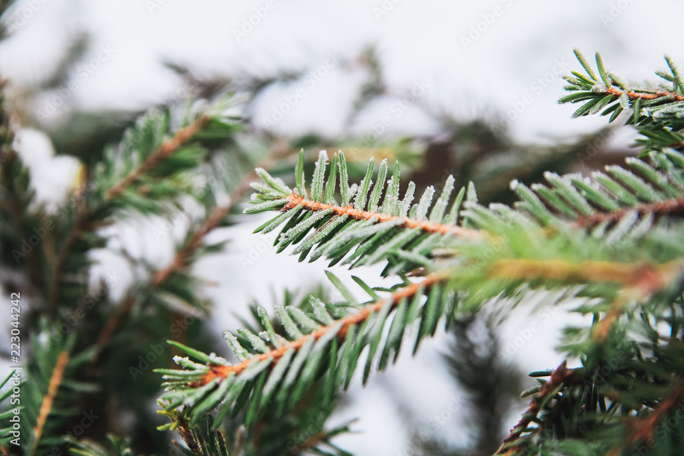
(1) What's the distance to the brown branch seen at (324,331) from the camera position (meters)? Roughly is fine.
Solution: 0.16
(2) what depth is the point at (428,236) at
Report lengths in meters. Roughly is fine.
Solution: 0.16
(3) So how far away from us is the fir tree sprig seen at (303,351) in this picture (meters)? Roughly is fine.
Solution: 0.15
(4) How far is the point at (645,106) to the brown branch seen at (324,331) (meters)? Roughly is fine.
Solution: 0.13
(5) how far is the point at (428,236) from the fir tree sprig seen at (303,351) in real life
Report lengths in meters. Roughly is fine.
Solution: 0.05
